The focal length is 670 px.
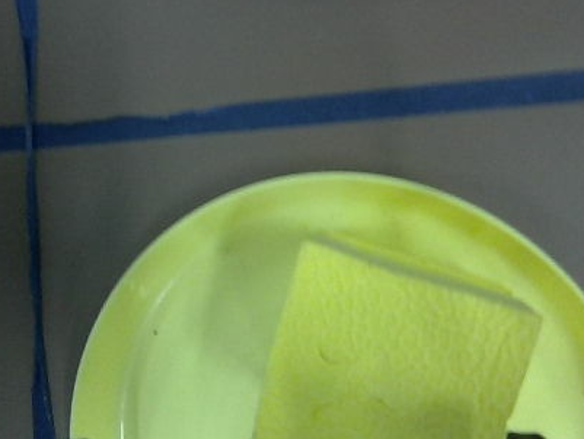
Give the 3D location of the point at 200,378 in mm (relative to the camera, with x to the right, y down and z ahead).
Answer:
(-34, 59, 251)

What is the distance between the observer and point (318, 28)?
0.242m

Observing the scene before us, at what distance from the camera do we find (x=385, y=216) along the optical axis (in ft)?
0.764

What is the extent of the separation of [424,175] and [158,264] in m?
0.099

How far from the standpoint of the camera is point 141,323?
9.77 inches

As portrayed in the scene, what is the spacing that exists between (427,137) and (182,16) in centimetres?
10.2

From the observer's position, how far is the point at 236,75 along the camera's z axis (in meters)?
0.248

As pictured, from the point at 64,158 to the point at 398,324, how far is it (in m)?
0.154

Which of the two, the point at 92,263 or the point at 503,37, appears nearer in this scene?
the point at 503,37

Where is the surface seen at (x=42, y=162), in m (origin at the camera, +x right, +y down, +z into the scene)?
(-0.100, -0.023, 0.265)

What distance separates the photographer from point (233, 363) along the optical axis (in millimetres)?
249

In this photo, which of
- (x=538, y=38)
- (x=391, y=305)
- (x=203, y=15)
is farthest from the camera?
(x=203, y=15)

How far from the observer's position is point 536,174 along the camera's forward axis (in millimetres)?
231

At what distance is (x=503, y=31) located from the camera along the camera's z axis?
0.231 meters

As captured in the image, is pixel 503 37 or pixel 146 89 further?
pixel 146 89

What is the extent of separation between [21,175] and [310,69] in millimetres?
124

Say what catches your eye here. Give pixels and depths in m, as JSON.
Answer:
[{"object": "yellow plate", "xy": [152, 398], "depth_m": 0.253}, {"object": "yellow block", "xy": [396, 387], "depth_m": 0.178}]

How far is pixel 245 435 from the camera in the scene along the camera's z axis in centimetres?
24.8
